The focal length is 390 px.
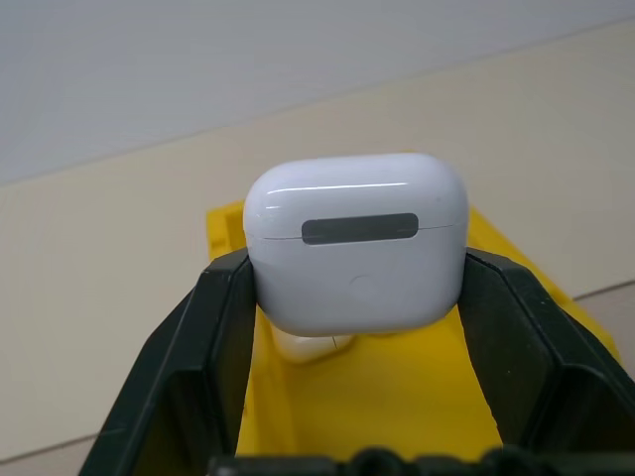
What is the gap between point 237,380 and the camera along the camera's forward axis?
7.3cm

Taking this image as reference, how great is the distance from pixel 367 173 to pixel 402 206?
0.010 m

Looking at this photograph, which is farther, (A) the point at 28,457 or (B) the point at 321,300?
(A) the point at 28,457

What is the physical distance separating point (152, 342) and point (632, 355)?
0.193 m

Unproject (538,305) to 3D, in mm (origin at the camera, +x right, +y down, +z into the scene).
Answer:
(39, 11, 67)

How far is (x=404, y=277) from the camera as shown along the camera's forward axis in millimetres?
85

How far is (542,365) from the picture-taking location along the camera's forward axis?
62 mm

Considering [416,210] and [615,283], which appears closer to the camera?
[416,210]

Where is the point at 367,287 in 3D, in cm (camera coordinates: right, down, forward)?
(1.1, 1.0, 8.6)

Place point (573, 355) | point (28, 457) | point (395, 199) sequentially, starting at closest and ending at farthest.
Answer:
point (573, 355), point (395, 199), point (28, 457)

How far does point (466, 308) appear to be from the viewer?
0.293ft

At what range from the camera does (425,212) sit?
0.081 metres

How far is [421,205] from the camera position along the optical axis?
80 mm

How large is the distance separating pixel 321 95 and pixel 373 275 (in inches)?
16.04

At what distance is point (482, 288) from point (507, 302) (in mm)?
11

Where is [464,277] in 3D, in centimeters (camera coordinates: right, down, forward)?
(3.4, 0.8, 9.0)

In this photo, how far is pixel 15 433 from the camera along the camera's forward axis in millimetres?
198

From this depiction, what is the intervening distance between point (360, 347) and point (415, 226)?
0.124m

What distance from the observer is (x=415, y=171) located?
0.083 m

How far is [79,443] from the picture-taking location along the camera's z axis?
0.186 metres

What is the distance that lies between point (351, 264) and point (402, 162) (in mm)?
25

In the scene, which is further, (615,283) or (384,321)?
(615,283)

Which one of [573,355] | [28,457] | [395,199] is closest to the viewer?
[573,355]
